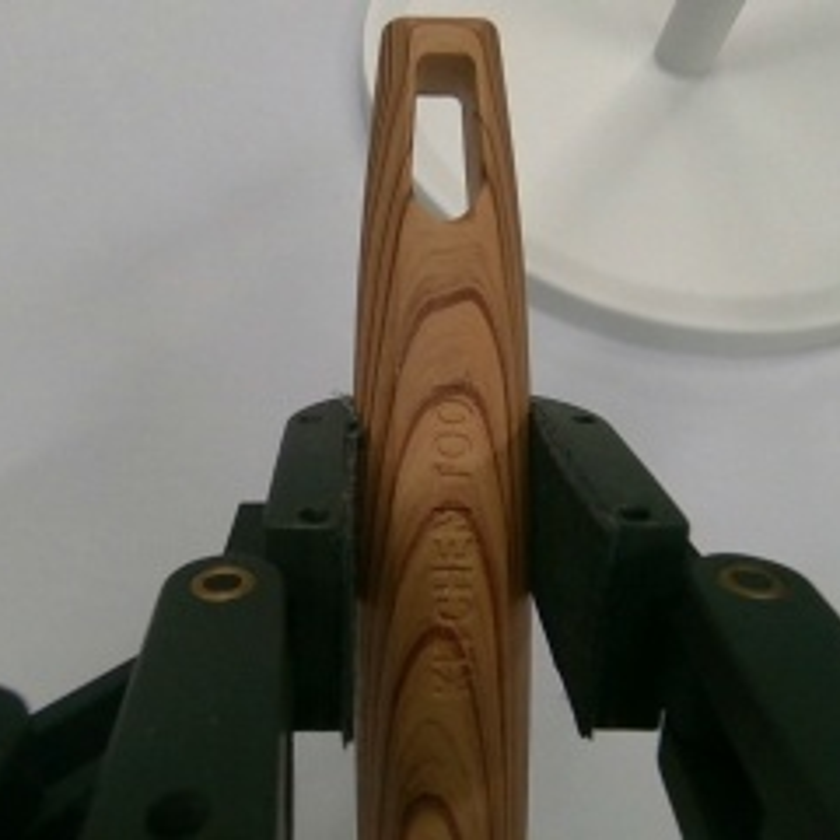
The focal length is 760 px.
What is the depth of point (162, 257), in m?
0.218
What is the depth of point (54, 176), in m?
0.230
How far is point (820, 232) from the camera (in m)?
0.223
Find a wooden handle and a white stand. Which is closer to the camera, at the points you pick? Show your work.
Wooden handle: at (439, 337), depth ≈ 9.6 cm
White stand: at (764, 173), depth ≈ 23.2 cm
Compare the depths: 9.6 < 23.2
Closer: wooden handle
